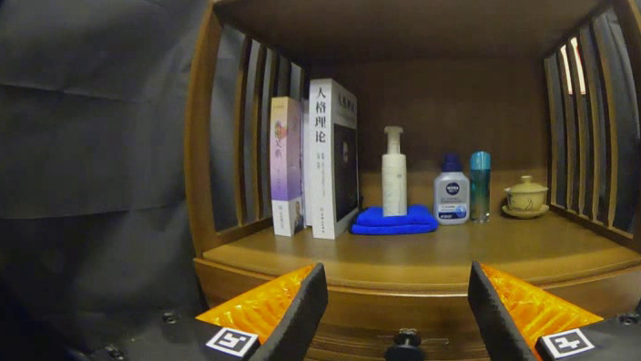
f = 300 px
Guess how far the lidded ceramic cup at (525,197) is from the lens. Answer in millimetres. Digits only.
420
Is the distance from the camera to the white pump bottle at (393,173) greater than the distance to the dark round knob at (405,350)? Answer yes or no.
yes
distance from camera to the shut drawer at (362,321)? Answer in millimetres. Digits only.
281
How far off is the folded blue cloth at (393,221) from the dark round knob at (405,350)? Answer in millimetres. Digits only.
245
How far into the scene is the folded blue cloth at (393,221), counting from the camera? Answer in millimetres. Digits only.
446
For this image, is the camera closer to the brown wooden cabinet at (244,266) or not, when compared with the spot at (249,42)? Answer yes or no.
yes
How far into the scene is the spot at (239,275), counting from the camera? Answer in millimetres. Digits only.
325
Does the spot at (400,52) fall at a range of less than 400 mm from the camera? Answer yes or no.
no
